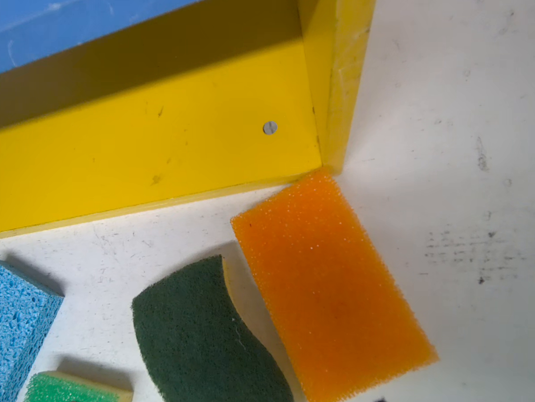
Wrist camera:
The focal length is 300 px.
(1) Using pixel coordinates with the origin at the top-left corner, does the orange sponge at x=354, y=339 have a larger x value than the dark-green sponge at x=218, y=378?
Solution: yes
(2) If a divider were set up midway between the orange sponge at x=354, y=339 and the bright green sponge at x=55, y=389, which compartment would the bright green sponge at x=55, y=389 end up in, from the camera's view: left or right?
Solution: left
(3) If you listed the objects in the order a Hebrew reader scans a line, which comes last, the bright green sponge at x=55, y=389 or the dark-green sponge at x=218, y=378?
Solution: the bright green sponge
